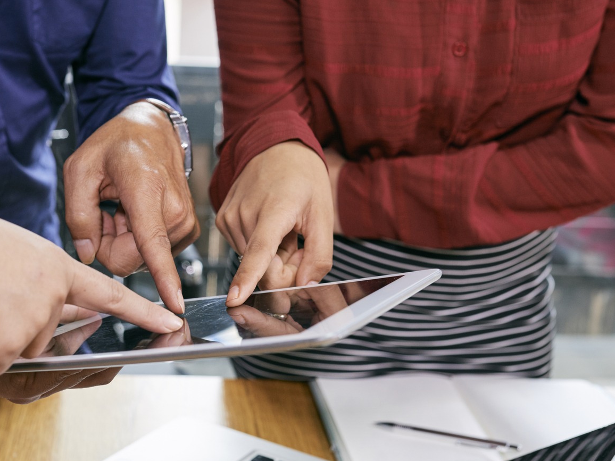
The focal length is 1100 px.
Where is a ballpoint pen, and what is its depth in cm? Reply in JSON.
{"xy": [455, 436], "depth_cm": 89.9}
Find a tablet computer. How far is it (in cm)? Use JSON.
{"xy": [232, 324], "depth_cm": 68.1}
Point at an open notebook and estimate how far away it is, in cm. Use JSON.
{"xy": [479, 419], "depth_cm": 94.0}
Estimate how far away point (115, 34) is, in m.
1.068
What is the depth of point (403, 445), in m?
0.887
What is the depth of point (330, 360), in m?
1.075
